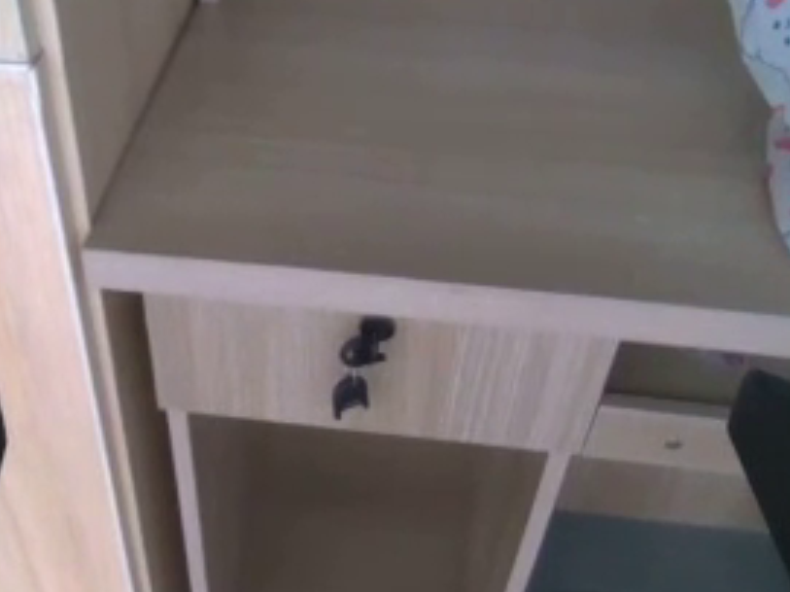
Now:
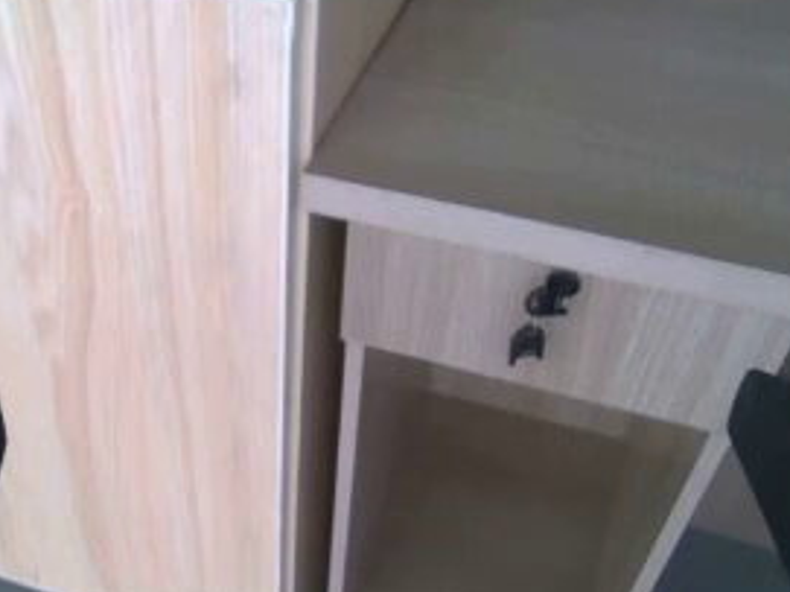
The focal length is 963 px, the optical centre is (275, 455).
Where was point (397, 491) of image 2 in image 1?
[258, 527]
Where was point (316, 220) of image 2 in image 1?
[108, 295]
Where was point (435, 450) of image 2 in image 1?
[291, 477]
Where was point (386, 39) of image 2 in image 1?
[159, 83]
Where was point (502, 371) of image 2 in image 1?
[332, 422]
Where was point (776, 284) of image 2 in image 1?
[586, 306]
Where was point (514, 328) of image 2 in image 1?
[334, 380]
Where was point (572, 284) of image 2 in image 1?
[386, 329]
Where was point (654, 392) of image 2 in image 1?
[486, 421]
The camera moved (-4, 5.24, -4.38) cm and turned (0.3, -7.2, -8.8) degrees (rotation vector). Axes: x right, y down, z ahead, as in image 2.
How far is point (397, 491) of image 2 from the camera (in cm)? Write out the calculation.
Same point in image 1: (258, 527)
Lens distortion: small
Without the rotation = (258, 527) rotated by (-0.3, 7.2, 8.8) degrees = (368, 538)
Disparity in y = 538 - 491 = 47 px
Pixels from centre = 538 - 455 = 83 px
Depth = (focal length * move down - pixels from centre * move ahead) / disparity = (963 * 5.24 - 83 * (-4.38)) / 47 = (5046.12 - (-363.54)) / 47 = 5409.66 / 47 = 115.1 cm
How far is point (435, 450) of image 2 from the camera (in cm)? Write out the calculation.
Same point in image 1: (291, 477)
Lens distortion: small
Without the rotation = (291, 477) rotated by (-0.3, 7.2, 8.8) degrees = (408, 494)
Disparity in y = 494 - 450 = 44 px
Pixels from centre = 494 - 455 = 39 px
Depth = (focal length * move down - pixels from centre * move ahead) / disparity = (963 * 5.24 - 39 * (-4.38)) / 44 = (5046.12 - (-170.82)) / 44 = 5216.94 / 44 = 118.6 cm
